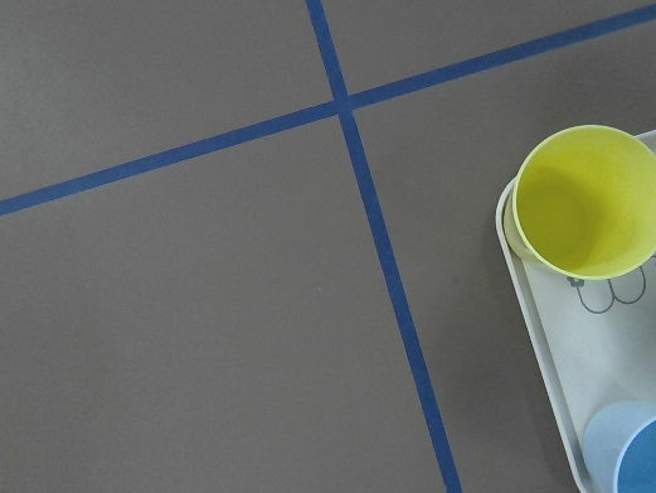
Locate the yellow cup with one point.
column 593, row 201

